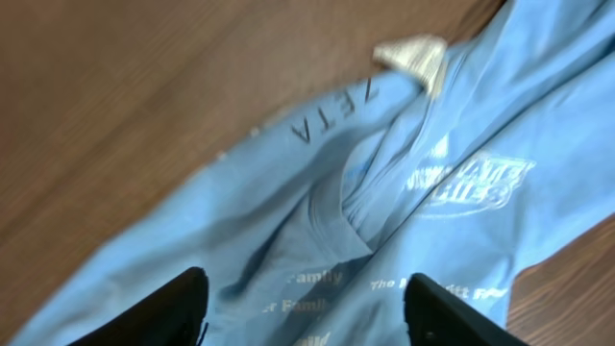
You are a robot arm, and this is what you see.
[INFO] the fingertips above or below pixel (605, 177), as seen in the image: Below
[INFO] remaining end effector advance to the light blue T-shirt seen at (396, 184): 4.8 inches
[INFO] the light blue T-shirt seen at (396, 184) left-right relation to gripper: Right
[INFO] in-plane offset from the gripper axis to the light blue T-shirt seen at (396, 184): 2.4 inches right; 1.2 inches down
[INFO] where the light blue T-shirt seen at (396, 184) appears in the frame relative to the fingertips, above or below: Above
